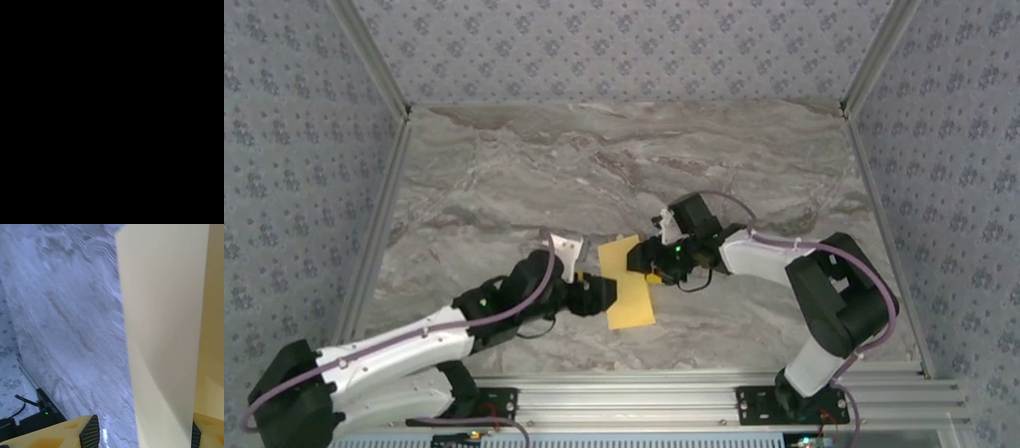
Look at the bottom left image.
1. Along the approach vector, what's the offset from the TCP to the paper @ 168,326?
52 millimetres in the pointing direction.
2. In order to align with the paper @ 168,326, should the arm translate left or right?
Right, I think.
